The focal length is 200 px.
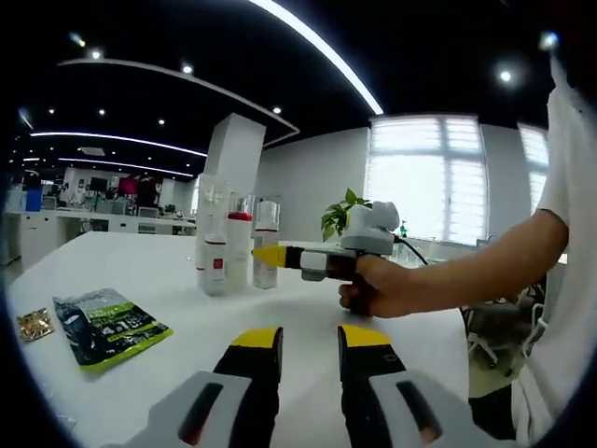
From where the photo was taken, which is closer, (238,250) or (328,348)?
(328,348)

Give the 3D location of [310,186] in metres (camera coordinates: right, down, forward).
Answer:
(0.046, -0.795, 3.071)

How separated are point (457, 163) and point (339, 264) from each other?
2520mm

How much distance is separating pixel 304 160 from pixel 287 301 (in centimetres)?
323.1

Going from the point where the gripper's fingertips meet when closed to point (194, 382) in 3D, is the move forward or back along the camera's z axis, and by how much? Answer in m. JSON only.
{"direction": "back", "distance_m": 0.075}

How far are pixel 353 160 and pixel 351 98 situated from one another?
0.928 m

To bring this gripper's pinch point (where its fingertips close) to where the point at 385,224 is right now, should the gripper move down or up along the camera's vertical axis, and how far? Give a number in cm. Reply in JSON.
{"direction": "up", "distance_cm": 6.6}

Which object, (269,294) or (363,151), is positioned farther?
(363,151)

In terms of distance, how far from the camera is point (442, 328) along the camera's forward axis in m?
0.214

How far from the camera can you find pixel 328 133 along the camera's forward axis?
294.7 centimetres

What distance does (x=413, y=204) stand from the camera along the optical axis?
2126 millimetres

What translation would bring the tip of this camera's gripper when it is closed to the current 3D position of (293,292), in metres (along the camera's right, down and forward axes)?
(-0.022, 0.049, 0.216)

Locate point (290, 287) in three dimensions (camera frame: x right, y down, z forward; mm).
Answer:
(-32, 97, 370)

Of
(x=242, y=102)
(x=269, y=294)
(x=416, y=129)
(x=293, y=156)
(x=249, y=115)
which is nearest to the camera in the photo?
(x=269, y=294)

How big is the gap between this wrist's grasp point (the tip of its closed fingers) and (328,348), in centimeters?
8.4

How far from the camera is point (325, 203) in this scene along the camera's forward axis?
2.874 m

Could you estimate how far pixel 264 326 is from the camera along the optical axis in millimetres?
205

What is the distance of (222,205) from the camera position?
294mm

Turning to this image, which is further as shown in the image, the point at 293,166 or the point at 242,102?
the point at 293,166

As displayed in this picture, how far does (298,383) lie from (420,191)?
8.138ft

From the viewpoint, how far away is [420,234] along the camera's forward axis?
2056mm

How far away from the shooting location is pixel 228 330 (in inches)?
7.01

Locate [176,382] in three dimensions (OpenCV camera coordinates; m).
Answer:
(-0.091, 0.102, 0.085)

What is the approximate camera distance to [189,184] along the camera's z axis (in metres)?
4.615

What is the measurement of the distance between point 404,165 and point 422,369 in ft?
8.467

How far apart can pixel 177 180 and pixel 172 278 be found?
18.396 ft

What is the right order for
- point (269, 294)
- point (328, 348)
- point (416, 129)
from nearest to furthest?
1. point (328, 348)
2. point (269, 294)
3. point (416, 129)
